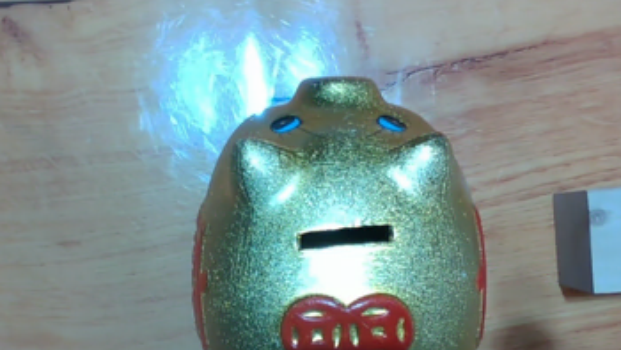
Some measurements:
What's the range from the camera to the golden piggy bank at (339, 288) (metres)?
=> Its depth is about 0.304 metres.
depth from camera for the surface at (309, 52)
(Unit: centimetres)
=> Somewhere near 42.9 centimetres.
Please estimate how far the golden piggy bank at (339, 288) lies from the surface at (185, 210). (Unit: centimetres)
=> My estimate is 14.4 centimetres.
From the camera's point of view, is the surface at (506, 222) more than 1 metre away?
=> No.
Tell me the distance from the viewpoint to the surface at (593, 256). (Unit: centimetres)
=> About 38.2 centimetres from the camera.
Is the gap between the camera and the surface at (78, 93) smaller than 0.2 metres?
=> No.
